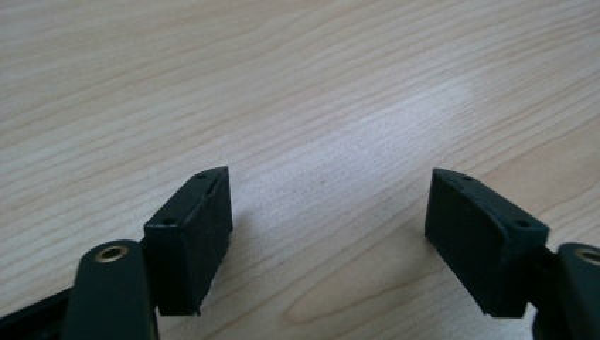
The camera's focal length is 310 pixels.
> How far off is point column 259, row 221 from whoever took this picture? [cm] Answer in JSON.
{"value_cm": 11.0}
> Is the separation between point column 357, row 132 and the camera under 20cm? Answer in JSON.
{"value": true}
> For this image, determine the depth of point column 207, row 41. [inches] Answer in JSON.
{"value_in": 6.0}
